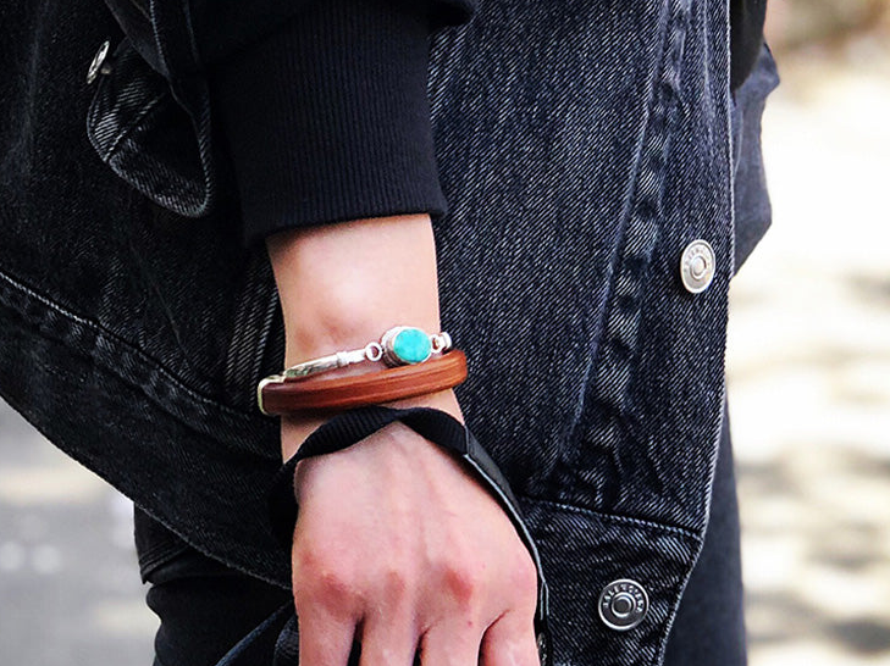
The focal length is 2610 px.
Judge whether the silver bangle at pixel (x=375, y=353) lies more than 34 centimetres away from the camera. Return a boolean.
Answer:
True
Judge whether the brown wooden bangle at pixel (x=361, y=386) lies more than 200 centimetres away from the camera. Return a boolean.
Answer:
False
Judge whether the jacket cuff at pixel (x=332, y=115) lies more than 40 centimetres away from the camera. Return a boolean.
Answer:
True
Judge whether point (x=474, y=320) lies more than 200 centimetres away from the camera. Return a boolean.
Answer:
False
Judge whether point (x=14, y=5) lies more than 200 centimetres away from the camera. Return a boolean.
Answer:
False
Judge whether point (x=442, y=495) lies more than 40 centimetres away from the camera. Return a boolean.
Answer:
True
